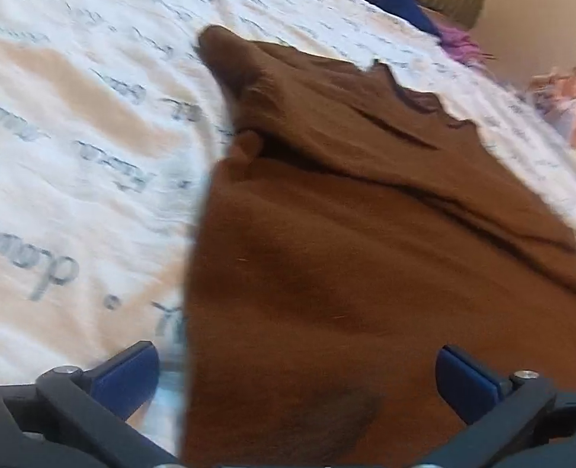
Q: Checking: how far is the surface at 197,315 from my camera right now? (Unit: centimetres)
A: 16.6 centimetres.
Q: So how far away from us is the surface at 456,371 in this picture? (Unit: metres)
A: 0.120 metres.
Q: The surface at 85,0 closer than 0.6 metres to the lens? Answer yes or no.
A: Yes.
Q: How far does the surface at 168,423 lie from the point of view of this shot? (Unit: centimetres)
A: 13.3 centimetres.
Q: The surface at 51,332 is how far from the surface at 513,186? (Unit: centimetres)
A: 45.1 centimetres.
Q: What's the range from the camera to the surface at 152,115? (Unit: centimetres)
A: 22.6 centimetres.
